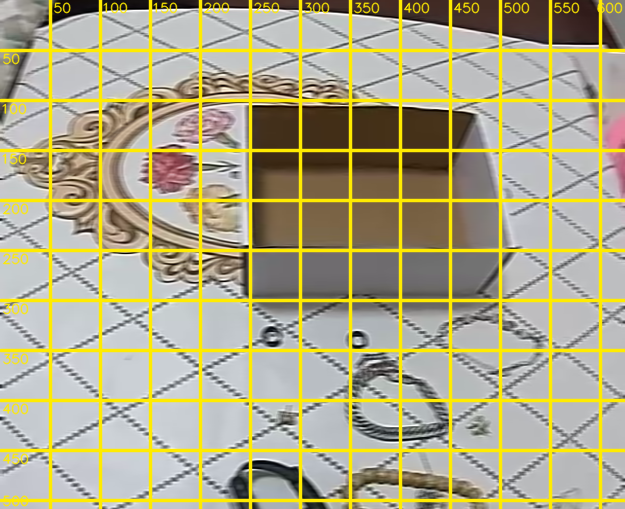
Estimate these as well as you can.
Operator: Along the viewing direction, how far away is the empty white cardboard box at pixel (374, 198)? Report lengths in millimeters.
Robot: ~470 mm
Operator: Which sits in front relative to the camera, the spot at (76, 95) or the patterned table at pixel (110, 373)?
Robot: the patterned table at pixel (110, 373)
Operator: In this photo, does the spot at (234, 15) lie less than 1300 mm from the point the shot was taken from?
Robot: yes
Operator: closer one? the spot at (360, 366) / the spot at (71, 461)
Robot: the spot at (71, 461)
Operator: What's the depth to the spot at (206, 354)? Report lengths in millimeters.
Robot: ~398 mm
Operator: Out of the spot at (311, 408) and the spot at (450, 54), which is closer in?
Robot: the spot at (311, 408)
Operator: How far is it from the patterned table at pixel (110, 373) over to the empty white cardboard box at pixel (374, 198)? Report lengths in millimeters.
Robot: ~240 mm
